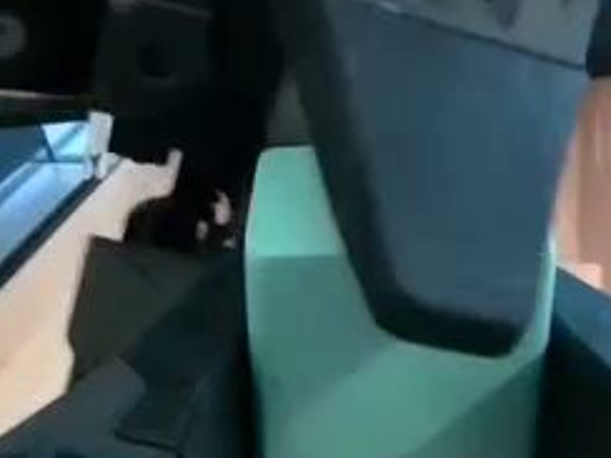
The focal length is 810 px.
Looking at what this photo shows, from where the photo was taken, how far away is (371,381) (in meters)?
0.083

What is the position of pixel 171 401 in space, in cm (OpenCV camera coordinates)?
(-1.1, 1.4, 6.9)

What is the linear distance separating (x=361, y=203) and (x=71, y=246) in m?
0.506

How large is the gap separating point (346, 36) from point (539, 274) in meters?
0.029

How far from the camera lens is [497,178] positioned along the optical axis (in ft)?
0.244

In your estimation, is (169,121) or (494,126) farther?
(169,121)

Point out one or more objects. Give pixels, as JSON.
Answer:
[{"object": "teal block", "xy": [384, 354]}]

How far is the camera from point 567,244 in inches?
16.90

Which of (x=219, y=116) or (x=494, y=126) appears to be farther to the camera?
(x=219, y=116)

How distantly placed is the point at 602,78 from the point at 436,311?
1.849 ft

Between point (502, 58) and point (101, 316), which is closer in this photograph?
point (502, 58)

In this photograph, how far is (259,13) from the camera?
0.134m

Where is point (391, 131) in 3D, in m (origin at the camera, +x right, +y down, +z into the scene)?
(0.008, -0.009, 0.074)

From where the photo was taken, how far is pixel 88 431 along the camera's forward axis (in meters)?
0.064

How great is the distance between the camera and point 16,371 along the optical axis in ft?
1.469

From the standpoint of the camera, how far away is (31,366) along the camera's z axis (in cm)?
44.9

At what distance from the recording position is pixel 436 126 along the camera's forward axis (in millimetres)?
76

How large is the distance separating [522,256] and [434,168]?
0.011 meters
